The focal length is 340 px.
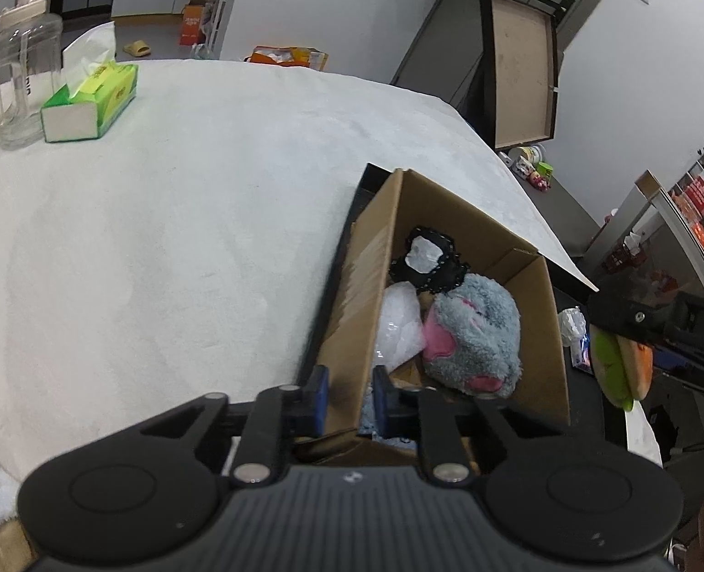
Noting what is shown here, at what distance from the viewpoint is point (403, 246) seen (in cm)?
29.5

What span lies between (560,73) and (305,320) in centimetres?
118.8

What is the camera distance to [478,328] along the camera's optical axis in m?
0.223

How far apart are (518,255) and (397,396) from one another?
22.6 centimetres

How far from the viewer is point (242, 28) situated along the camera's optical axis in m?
1.067

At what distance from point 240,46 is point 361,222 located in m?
1.397

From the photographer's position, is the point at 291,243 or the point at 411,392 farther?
the point at 291,243

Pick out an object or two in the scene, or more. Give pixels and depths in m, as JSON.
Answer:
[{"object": "cardboard box", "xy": [472, 238], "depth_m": 0.275}]

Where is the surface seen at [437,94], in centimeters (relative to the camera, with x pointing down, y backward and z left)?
(-87.6, -134.4, -39.1)

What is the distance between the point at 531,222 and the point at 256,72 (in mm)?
551

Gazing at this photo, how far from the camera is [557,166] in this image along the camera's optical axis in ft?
3.014

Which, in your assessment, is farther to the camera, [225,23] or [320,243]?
[225,23]

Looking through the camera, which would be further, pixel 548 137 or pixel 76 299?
pixel 548 137

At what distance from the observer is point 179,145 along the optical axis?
332 mm

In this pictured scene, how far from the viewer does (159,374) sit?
194 mm

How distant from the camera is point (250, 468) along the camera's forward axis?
5.9 centimetres

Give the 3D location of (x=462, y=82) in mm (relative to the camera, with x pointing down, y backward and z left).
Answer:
(-868, -1201, -467)

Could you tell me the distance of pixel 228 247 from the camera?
27.4 cm
